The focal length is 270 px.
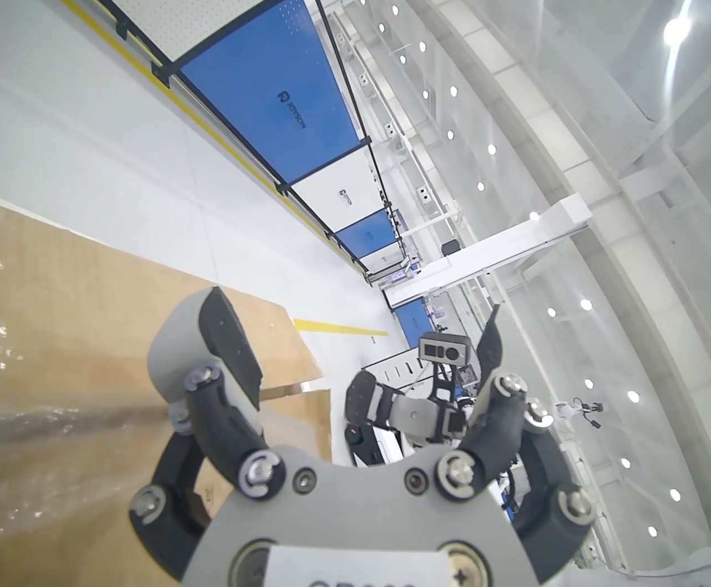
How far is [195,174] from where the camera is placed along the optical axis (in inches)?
64.62

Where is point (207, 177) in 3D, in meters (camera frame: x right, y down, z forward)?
(-0.993, -0.781, 1.762)

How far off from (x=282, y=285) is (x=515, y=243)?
4.763m

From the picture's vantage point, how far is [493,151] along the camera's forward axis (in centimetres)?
542.7

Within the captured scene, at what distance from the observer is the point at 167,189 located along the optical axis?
53.51 inches

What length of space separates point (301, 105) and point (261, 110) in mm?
326

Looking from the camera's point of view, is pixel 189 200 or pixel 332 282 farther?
pixel 332 282

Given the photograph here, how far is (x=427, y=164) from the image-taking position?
644.5 centimetres

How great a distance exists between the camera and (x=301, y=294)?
2.415 meters

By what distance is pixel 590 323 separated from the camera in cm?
514.2

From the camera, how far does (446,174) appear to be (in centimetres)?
630.4

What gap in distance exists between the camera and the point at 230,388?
80 mm

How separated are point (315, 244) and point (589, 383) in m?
6.519

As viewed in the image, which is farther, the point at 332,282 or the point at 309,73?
the point at 332,282

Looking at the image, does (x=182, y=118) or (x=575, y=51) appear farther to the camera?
(x=575, y=51)

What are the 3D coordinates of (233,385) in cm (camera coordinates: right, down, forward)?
(-3.8, 2.9, 8.3)

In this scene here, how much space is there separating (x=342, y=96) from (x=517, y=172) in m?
4.668

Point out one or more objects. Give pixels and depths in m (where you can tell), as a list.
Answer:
- box (147, 297): 0.185 m
- cardboard (81, 332)
